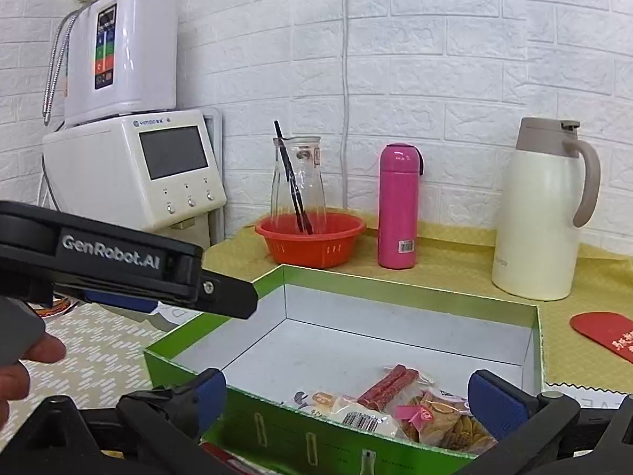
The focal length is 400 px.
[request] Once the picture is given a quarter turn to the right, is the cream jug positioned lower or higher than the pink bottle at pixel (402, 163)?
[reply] Lower
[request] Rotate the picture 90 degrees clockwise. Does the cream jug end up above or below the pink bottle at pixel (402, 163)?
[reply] Below
